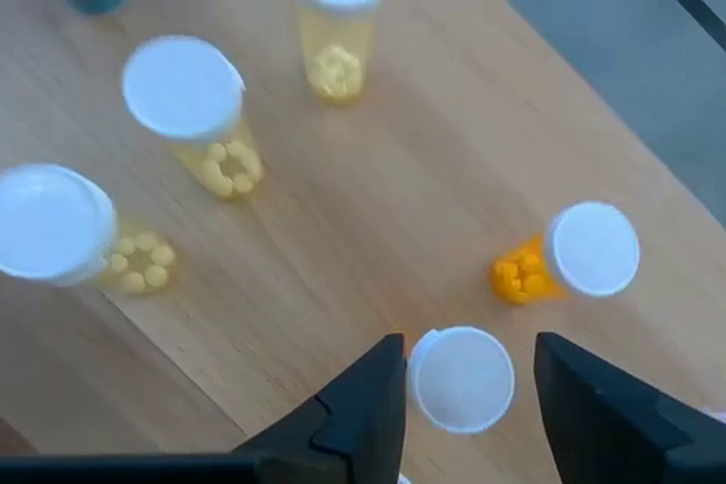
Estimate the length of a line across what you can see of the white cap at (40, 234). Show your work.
Real size ≈ 2.6 cm
Edge pixels: (32, 278), (54, 165)
Size in pixels = √((54 − 32)² + (278 − 165)²) = 115 px
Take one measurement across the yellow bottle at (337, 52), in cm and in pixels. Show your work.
Real size ≈ 2.3 cm
Edge pixels: (302, 52), (369, 52)
Size in pixels = 369 − 302 = 67 px
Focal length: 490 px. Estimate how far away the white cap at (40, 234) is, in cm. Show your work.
Distance = focal length × real size ÷ size in pixels = 490 × 2.6 ÷ 115 = 11.1 cm
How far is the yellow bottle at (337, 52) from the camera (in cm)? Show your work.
Distance = focal length × real size ÷ size in pixels = 490 × 2.3 ÷ 67 = 16.8 cm
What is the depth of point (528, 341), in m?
0.189
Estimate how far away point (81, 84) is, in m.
0.172
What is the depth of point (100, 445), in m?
0.282
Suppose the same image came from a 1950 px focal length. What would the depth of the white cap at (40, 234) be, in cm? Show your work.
Distance = focal length × real size ÷ size in pixels = 1950 × 2.6 ÷ 115 = 44.1 cm
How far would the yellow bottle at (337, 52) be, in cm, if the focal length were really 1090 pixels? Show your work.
Distance = focal length × real size ÷ size in pixels = 1090 × 2.3 ÷ 67 = 37.4 cm
